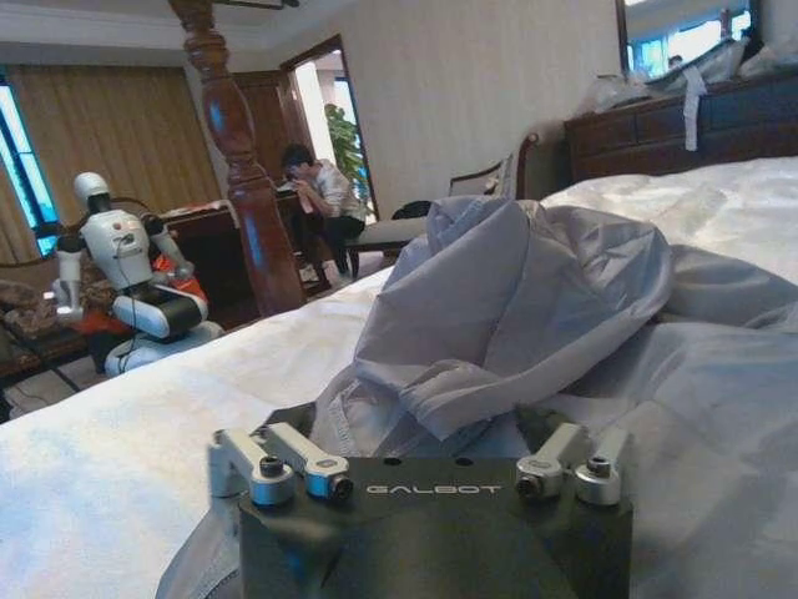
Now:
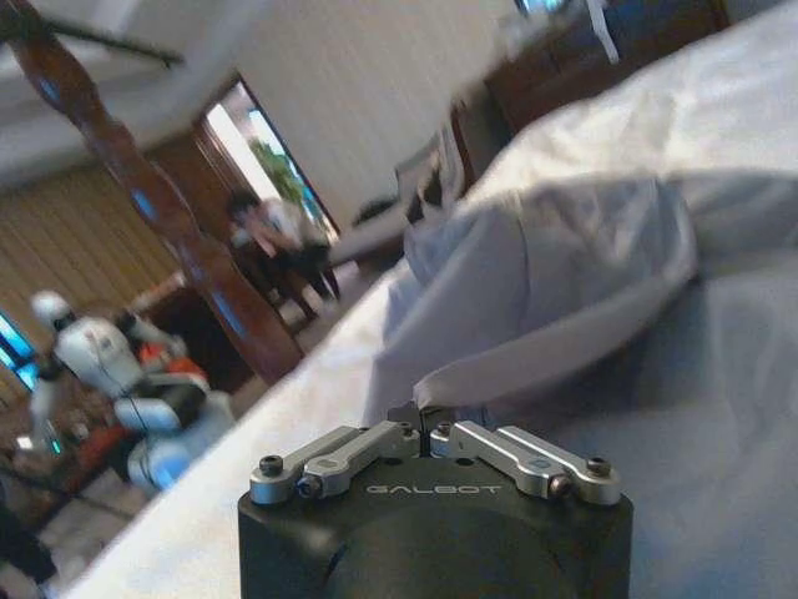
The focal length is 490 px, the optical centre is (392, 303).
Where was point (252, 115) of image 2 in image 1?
[338, 85]
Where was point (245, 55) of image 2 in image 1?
[351, 23]
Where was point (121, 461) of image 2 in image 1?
[103, 353]
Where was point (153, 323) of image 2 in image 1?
[176, 241]
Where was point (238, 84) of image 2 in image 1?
[336, 50]
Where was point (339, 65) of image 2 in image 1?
[435, 63]
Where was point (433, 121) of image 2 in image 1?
[503, 147]
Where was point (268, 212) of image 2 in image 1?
[319, 173]
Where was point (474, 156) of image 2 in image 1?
[528, 191]
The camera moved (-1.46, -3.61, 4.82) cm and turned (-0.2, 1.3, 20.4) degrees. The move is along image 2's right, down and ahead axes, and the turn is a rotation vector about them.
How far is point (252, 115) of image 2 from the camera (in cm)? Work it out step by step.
Match in image 1: (338, 85)
Lens distortion: small
With the camera's turn undone = (338, 85) rotated by (0.2, -1.3, -20.4) degrees = (253, 117)
Parallax in y = 117 - 115 = 2 px, too small to triangulate
Depth ≈ 458.8 cm
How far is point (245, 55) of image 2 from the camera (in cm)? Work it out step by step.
Match in image 1: (351, 23)
Lens distortion: small
With the camera's turn undone = (351, 23) rotated by (0.2, -1.3, -20.4) degrees = (244, 54)
Parallax in x = 244 - 245 = -1 px, too small to triangulate
Depth ≈ 422.8 cm
